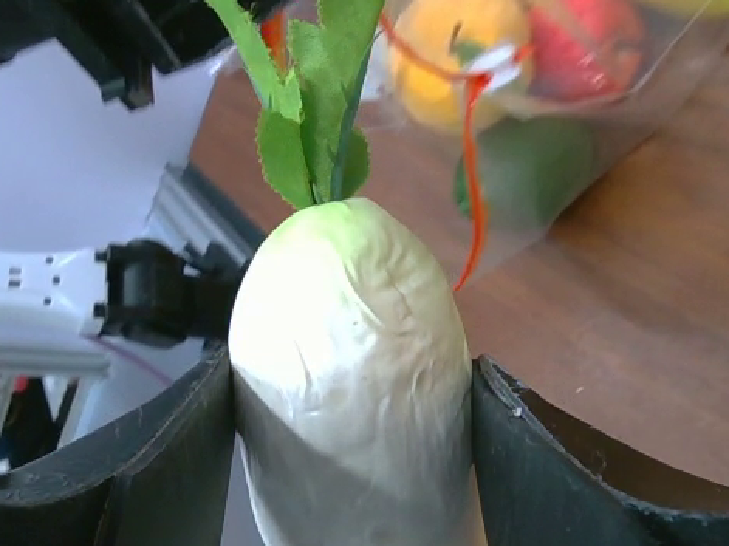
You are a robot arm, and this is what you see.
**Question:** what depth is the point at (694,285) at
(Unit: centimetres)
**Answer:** 30.7 cm.

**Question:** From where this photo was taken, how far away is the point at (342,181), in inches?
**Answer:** 5.5 in.

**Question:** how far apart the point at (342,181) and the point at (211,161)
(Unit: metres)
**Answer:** 0.625 m.

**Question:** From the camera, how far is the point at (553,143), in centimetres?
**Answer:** 32.1 cm.

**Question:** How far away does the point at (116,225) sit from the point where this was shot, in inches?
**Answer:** 31.5 in.

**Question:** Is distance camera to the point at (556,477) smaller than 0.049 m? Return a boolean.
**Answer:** False

